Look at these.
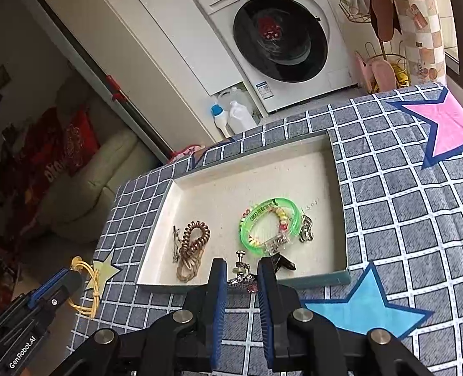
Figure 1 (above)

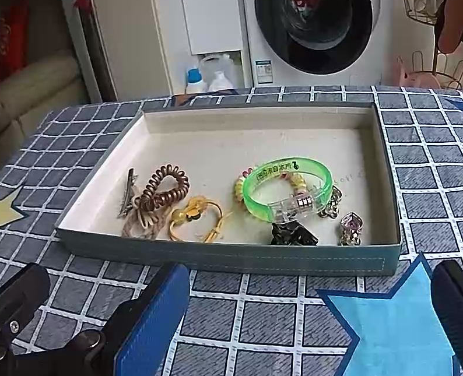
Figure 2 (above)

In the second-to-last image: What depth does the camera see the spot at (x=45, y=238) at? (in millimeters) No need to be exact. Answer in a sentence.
Along the camera's viewing axis, the spot at (x=45, y=238) is 2180 mm out.
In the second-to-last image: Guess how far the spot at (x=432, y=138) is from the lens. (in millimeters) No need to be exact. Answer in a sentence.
The distance between the camera and the spot at (x=432, y=138) comes out to 270 mm.
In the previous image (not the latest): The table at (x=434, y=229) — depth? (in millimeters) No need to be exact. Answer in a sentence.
The distance from the camera to the table at (x=434, y=229) is 204 mm.
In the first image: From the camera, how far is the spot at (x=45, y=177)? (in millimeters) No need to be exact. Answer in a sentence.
The estimated depth of the spot at (x=45, y=177) from the camera is 1832 mm.
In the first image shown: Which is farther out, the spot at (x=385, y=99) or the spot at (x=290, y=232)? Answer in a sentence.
Measured from the camera, the farther of the spot at (x=385, y=99) and the spot at (x=290, y=232) is the spot at (x=385, y=99).
